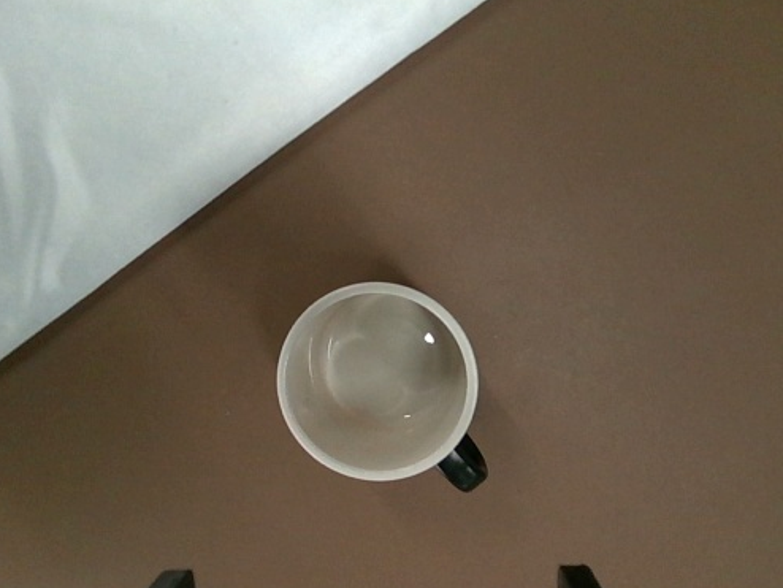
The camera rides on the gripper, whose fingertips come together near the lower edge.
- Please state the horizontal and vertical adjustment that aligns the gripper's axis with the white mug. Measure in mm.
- left: 13 mm, up: 17 mm
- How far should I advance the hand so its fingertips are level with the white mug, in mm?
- 212 mm
